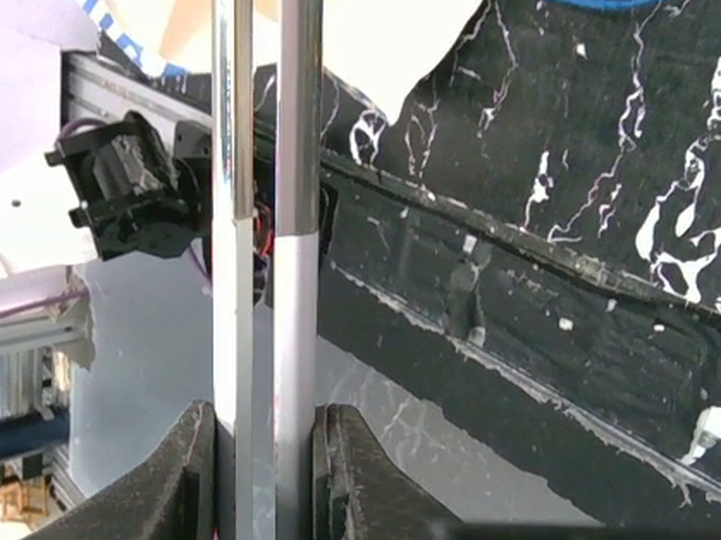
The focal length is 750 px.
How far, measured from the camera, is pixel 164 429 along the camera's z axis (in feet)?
2.463

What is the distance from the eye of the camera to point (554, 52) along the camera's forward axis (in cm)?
39.9

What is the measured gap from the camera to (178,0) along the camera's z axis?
340 mm

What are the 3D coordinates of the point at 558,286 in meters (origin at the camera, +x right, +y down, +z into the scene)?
(0.107, 0.010, 0.415)

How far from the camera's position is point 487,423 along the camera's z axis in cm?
45.6

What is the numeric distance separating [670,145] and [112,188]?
32.6 cm

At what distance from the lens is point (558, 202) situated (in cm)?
40.7

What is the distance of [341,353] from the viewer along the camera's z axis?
0.542 metres

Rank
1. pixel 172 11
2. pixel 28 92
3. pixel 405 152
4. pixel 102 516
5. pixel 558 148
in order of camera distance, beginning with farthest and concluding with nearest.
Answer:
pixel 28 92
pixel 405 152
pixel 558 148
pixel 172 11
pixel 102 516

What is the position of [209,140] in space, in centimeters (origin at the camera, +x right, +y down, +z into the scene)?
(-12.6, -10.6, 62.1)

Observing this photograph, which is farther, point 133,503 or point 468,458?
point 468,458

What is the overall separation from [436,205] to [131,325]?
0.429 metres

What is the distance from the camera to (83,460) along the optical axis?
915mm

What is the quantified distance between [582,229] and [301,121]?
30.6cm

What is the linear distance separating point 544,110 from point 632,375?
145mm

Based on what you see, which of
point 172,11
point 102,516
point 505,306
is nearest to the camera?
point 102,516

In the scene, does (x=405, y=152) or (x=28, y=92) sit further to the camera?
(x=28, y=92)

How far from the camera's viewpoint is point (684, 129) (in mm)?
358

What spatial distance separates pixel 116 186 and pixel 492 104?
0.786ft

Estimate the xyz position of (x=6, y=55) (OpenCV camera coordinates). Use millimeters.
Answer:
(-350, -211, 730)

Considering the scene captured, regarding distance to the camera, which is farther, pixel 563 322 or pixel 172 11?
pixel 563 322

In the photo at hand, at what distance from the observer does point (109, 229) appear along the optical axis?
1.579ft

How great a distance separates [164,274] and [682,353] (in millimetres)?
483
